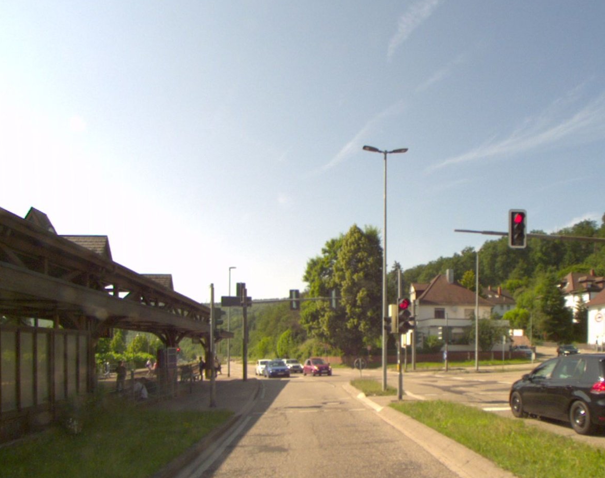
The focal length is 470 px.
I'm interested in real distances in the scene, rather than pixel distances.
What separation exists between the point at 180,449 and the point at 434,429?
15.7 feet

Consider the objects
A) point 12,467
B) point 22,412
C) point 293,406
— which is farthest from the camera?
point 293,406

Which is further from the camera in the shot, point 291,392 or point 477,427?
point 291,392

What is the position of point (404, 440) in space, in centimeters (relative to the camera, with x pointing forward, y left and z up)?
(840, -198, -381)

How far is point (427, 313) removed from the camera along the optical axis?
60282 mm

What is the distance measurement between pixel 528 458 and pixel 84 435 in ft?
27.3

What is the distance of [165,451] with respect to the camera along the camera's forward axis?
7.33m

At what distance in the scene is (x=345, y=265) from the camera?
187 feet

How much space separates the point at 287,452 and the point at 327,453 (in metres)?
0.74

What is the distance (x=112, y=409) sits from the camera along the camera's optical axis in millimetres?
11618

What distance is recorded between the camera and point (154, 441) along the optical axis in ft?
27.1

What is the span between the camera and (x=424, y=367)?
41174 millimetres

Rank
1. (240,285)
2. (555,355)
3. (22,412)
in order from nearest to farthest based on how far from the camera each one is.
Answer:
(22,412) → (240,285) → (555,355)

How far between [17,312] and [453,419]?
35.8 ft

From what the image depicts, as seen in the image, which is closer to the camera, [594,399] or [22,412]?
[594,399]

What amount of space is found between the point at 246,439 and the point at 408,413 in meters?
4.01

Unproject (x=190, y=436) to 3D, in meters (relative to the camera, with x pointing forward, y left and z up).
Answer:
(8.26, 2.07, -3.59)

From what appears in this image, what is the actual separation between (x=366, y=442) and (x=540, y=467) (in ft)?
12.2

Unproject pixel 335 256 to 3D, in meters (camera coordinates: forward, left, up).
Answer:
(62.64, -4.44, -2.45)

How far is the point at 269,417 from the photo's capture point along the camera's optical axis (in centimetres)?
1272

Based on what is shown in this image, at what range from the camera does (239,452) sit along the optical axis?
7.80m

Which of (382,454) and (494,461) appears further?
(382,454)

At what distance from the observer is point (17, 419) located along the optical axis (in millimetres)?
8839
